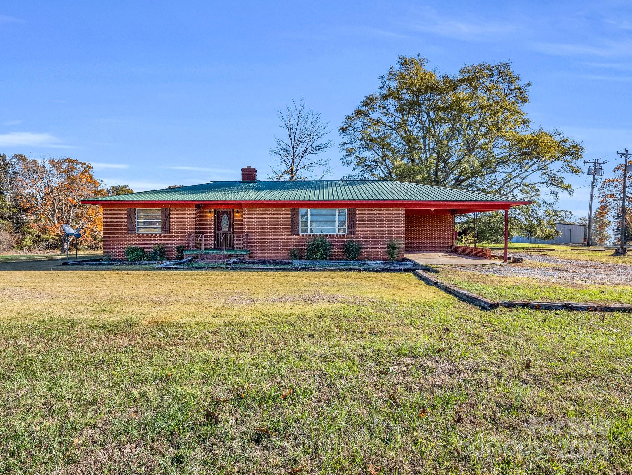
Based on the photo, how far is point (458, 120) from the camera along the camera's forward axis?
2488 centimetres

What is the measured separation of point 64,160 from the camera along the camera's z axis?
76.4 ft

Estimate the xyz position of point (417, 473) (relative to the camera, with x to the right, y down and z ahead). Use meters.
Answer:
(0.57, 1.32, 1.69)

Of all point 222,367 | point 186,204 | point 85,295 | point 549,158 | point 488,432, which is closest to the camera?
point 488,432

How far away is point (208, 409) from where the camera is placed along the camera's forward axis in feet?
7.30

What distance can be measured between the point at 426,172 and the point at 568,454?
2366cm

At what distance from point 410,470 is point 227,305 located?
4226mm

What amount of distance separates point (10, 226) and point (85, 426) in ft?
98.2

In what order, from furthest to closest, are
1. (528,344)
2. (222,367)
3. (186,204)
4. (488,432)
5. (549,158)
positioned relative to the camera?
(549,158)
(186,204)
(528,344)
(222,367)
(488,432)

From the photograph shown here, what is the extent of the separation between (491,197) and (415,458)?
13.9 metres

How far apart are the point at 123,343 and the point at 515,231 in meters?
26.7

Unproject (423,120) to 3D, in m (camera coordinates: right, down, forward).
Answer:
(9.54, -10.39, 26.88)

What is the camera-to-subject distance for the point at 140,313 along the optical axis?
4.71 metres

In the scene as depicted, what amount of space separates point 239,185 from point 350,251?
23.3 ft

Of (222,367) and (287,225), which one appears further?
(287,225)

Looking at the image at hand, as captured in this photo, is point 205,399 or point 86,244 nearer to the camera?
point 205,399

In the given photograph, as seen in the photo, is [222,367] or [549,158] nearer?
[222,367]

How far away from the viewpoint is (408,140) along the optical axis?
25953 mm

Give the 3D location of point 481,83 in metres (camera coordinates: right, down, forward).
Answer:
(13.58, -12.64, 24.81)

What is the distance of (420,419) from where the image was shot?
2152mm

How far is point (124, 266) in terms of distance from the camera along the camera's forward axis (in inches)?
456

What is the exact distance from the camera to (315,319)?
438cm

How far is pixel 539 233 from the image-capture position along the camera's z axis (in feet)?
75.7
